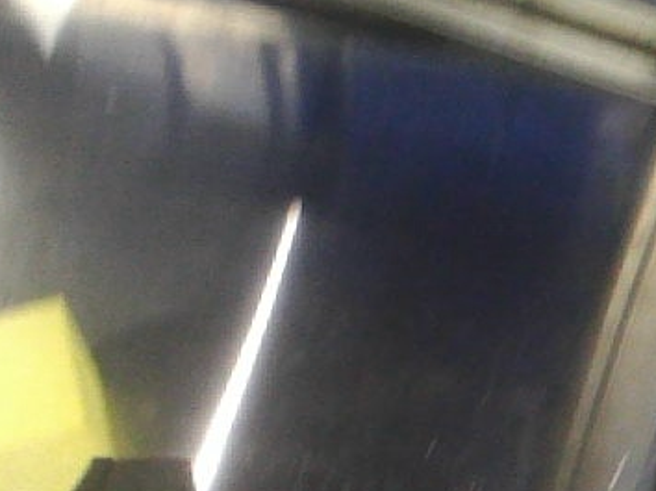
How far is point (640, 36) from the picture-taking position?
538mm

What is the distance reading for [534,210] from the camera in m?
0.462

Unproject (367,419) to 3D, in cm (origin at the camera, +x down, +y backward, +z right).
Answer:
(7.3, -37.9, 1.6)

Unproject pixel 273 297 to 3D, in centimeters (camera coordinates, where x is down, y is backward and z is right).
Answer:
(2.4, -42.1, -2.5)

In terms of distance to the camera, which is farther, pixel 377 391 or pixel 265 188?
pixel 265 188

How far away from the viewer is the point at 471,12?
552mm

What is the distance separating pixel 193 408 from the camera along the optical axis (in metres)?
0.382

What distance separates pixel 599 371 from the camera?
1.302 ft

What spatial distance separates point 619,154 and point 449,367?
176mm

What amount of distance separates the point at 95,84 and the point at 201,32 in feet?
0.237

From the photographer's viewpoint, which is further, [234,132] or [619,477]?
[234,132]

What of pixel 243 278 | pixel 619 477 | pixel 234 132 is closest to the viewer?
pixel 619 477

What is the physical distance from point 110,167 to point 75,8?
0.457 ft

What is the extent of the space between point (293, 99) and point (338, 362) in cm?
17.9

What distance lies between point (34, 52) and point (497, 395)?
0.326 m

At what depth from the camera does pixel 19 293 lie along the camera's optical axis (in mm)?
421

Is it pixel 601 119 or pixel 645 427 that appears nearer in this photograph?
pixel 645 427

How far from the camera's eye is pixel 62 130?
0.493 metres

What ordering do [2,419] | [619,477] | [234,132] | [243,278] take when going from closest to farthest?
[2,419] → [619,477] → [243,278] → [234,132]

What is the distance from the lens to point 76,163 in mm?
477

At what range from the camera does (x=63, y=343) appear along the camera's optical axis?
33.1cm

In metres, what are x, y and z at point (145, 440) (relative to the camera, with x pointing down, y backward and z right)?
(0.077, -0.371, -0.071)

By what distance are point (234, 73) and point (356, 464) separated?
0.837ft
